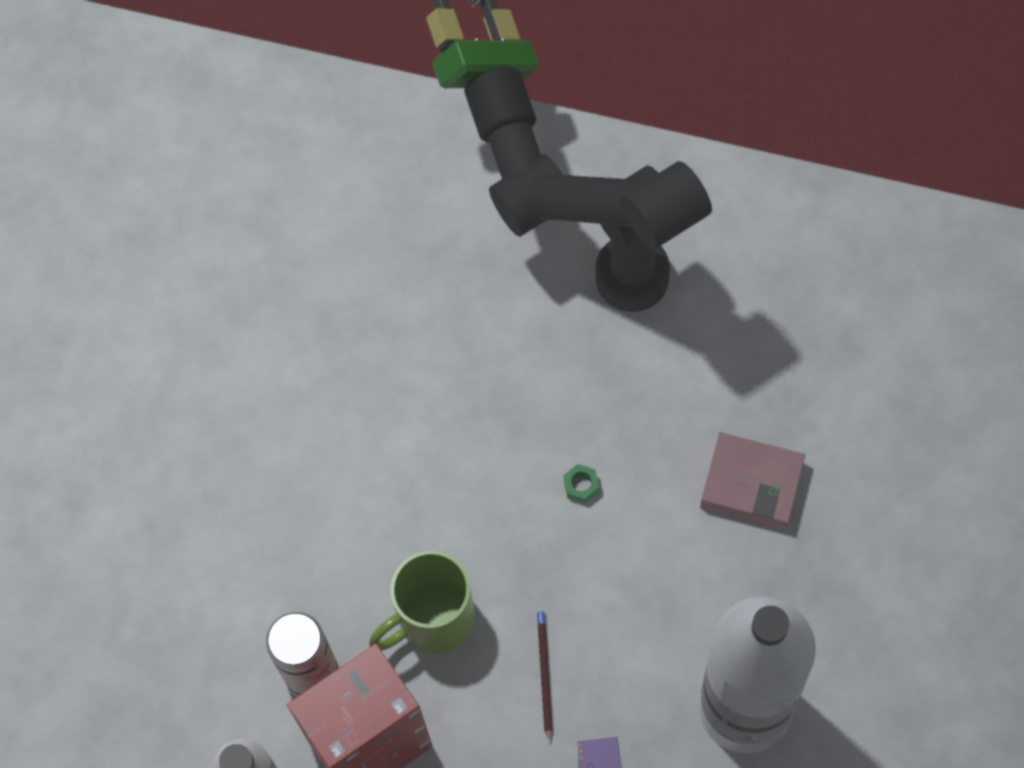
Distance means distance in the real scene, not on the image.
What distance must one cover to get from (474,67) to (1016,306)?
600mm

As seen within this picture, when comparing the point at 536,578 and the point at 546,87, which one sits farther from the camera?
the point at 546,87

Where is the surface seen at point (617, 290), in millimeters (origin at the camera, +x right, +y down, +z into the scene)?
(106, -94, 2173)

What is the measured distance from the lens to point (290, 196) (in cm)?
226.2

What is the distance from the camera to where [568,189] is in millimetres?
2036

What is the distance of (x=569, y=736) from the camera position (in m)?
2.048

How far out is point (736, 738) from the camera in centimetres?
198.3

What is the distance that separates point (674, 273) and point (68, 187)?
64.2cm

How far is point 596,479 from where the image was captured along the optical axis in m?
2.121

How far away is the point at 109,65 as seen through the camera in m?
2.326

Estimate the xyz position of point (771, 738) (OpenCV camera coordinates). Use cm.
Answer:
(23.9, 32.7, 199.5)

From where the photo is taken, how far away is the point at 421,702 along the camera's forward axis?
2064 millimetres

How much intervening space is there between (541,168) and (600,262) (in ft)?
0.470

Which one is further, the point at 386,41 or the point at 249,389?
the point at 386,41

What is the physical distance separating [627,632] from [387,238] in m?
0.485

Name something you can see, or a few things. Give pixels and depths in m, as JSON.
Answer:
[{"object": "can", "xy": [300, 651], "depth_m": 1.948}, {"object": "nut", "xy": [575, 474], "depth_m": 2.128}]

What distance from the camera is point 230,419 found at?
2175mm

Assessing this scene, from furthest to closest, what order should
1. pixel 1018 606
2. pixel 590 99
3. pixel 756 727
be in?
pixel 590 99
pixel 1018 606
pixel 756 727
